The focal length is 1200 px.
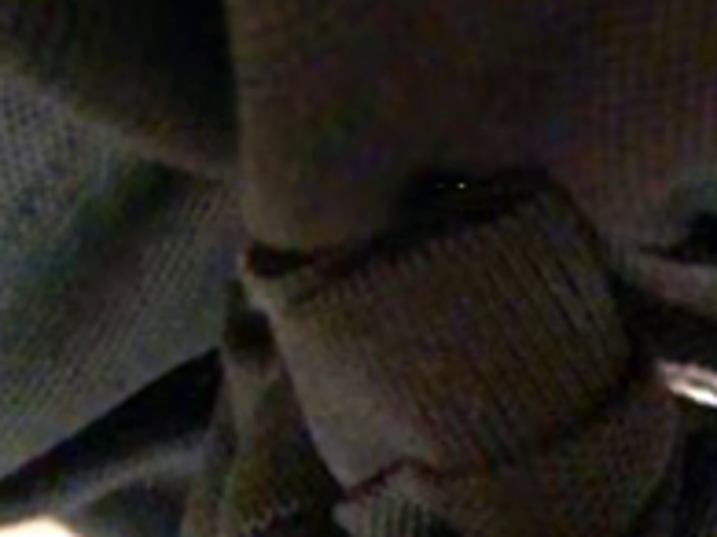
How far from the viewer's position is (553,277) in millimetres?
91

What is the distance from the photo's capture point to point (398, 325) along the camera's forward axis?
0.305 ft

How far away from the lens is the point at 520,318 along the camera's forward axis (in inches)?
3.58

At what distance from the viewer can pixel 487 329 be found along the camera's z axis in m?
0.091

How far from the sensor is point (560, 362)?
0.299 ft

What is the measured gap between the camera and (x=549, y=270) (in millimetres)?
91

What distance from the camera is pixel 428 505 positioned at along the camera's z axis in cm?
9.3

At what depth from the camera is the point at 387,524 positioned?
0.097 meters

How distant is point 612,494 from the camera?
0.091m
